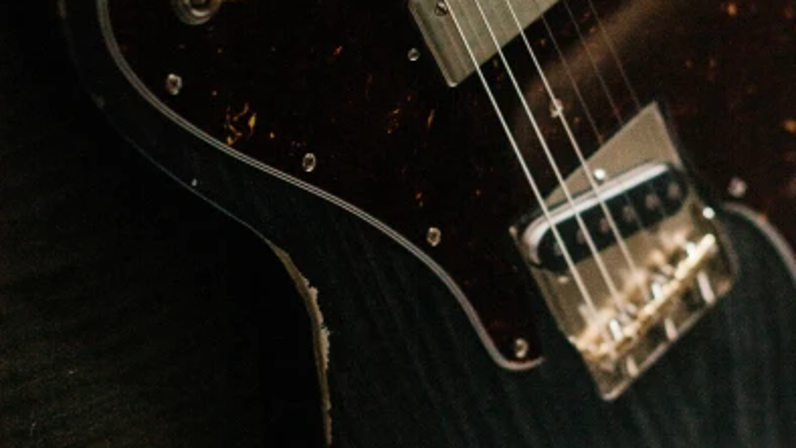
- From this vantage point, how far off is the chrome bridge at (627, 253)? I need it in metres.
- Along the camera's viewing axis, the chrome bridge at (627, 253) is 0.688 metres out.
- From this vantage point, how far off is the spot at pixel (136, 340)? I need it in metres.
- Along the camera's viewing axis, the spot at pixel (136, 340) is 0.624 metres out.
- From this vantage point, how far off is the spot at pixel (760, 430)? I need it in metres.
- Along the camera's viewing axis, the spot at pixel (760, 430) is 0.749 metres out.
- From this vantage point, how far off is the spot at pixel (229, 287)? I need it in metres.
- Along the camera's viewing axis, the spot at pixel (229, 287) is 0.629 metres out.
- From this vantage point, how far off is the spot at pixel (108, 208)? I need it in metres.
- Along the camera's viewing axis, the spot at pixel (108, 208) is 0.607 metres out.
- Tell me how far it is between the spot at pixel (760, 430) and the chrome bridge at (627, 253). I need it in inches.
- The distance separating the spot at pixel (760, 430) and the chrome bridge at (627, 253) is roughly 4.5 inches.
